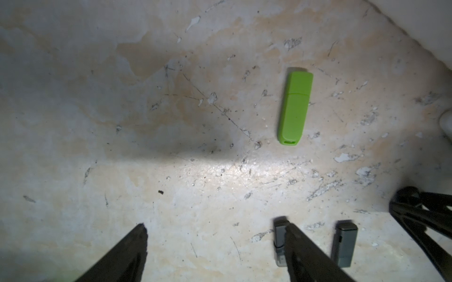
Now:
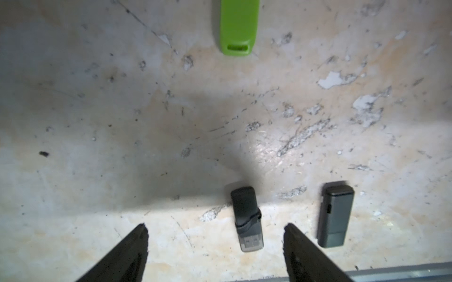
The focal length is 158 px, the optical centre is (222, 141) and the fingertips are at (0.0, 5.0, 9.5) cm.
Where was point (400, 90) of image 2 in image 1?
[386, 165]
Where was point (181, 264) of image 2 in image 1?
[231, 273]
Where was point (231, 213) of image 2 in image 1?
[272, 237]
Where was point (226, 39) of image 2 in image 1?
[284, 137]
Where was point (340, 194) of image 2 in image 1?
[348, 229]
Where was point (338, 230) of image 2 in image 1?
[346, 255]
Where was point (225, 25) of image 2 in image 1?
[285, 131]
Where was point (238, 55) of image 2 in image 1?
[288, 145]
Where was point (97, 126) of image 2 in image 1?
[197, 177]
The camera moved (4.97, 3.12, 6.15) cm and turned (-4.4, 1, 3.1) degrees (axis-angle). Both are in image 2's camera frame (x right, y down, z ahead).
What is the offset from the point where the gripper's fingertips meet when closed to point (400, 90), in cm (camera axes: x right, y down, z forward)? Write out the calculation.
In image 1: (386, 165)
Lens distortion: small, but non-square pixels can throw off triangulation
Depth ≈ 9.9 cm
Right of the camera ≈ 11.2 cm
Down from the camera ≈ -3.0 cm
Offset = (right, down, depth) − fingertips = (11.2, -3.0, 9.9) − (0.0, 5.0, 9.5) = (11.2, -8.0, 0.4) cm
Between the fingers? no
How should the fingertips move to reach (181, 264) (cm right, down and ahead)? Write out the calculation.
In image 1: (231, 273)
Lens distortion: small
With the camera's turn undone = (231, 273) rotated by (4.4, -1, -3.1) degrees = (234, 253)
Parallax in x = 234 − 181 = 53 px
Pixels from centre = 234 − 222 = 12 px
Depth = (focal length × move right − pixels from centre × move ahead) ÷ parallax = (158 × 4.97 − 12 × 6.15) ÷ 53 = (785.26 − 73.8) ÷ 53 = 711.46 ÷ 53 = 13.4 cm
Right of the camera ≈ -3.4 cm
Down from the camera ≈ 9.8 cm
Offset = (right, down, depth) − fingertips = (-3.4, 9.8, 13.4) − (0.0, 5.0, 9.5) = (-3.4, 4.8, 3.9) cm
Between the fingers? no
